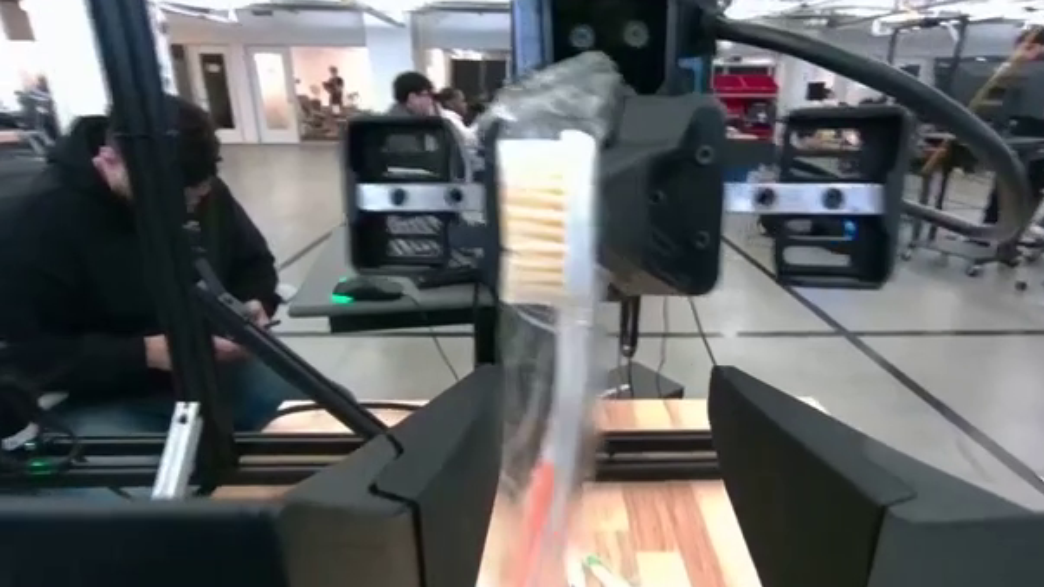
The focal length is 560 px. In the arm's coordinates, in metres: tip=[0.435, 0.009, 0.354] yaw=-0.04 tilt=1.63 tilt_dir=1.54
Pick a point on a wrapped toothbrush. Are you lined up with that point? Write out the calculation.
Wrapped toothbrush: pixel (546, 205)
Spot straight below the gripper: (608, 386)
Gap right in the picture ~ -0.013 m
Gap up in the picture ~ 0.002 m
Picture right, in the arm's axes = (cos(yaw), sin(yaw)) = (cos(-0.04), sin(-0.04)) = (0.999, -0.040)
Picture up, in the arm's axes = (-sin(yaw), cos(yaw)) = (0.040, 0.999)
Move = gap right * picture right + gap up * picture up = -0.013 * (0.999, -0.040) + 0.002 * (0.040, 0.999) = (-0.013, 0.003) m
Goal = tip + move = (0.435, 0.009) + (-0.013, 0.003) = (0.422, 0.012) m
Distance to move = sqrt((-0.013)**2 + 0.003**2) = 0.013 m
Lined up (within 0.02 m)? 0.013 < 0.02, so yes
